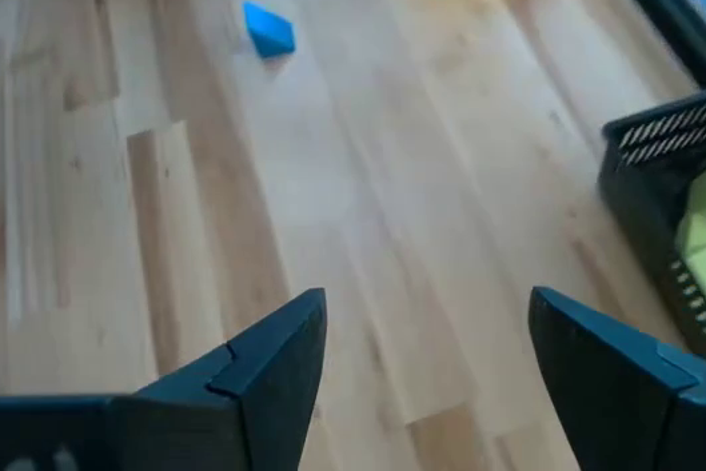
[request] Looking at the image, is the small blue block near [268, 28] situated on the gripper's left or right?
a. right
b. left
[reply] b. left
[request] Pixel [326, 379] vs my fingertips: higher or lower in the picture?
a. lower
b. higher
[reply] a. lower
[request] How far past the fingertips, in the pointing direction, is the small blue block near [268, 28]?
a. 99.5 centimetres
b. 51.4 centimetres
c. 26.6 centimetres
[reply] c. 26.6 centimetres
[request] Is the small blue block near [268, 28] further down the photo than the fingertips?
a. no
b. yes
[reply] a. no
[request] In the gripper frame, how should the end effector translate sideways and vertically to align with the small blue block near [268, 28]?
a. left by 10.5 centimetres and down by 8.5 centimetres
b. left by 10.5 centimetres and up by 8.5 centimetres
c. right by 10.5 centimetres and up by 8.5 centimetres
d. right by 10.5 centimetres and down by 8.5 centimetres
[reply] b. left by 10.5 centimetres and up by 8.5 centimetres
